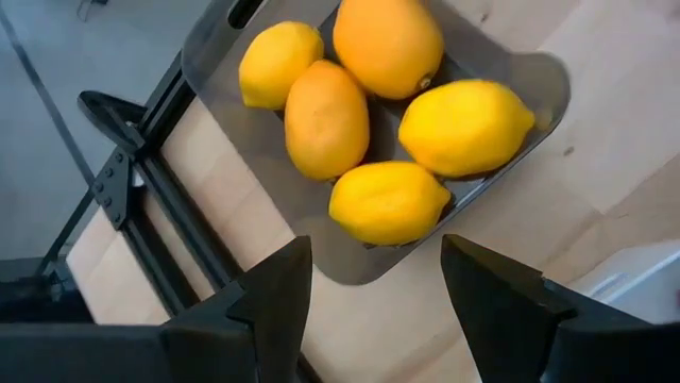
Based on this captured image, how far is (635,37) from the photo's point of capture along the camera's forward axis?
7.61 inches

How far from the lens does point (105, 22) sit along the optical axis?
1.772m

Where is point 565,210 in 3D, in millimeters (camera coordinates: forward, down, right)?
(200, 9, 131)

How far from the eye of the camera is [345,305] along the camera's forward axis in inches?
9.75

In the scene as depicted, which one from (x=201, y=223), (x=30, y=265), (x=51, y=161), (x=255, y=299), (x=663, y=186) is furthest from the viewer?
(x=51, y=161)

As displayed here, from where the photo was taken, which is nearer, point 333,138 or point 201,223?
point 333,138

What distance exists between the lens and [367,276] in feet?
0.784

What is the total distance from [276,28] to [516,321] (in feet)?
0.767

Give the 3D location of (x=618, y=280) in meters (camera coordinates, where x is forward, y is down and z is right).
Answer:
(0.138, 0.034, 0.112)

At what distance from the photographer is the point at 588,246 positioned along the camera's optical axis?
0.194m

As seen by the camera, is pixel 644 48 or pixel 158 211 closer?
pixel 644 48

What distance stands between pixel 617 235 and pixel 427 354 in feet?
0.432

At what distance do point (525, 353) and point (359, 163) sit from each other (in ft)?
0.597

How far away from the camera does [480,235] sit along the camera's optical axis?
0.217 metres

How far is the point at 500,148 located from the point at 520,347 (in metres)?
0.131

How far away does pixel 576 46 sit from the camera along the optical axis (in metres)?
0.204

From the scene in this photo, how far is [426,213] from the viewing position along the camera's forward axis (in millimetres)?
188
